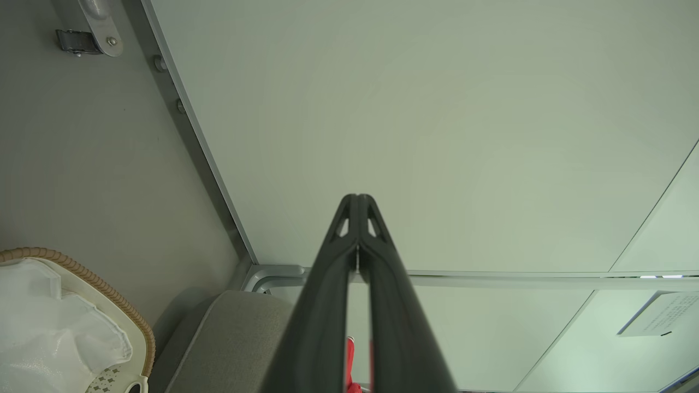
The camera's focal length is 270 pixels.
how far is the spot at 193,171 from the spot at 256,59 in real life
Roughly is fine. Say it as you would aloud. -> thirty-seven centimetres
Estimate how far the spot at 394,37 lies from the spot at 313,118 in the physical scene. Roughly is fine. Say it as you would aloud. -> twenty-three centimetres
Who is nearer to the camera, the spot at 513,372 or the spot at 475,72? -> the spot at 475,72
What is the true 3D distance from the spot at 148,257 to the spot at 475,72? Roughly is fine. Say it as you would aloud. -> seventy-eight centimetres
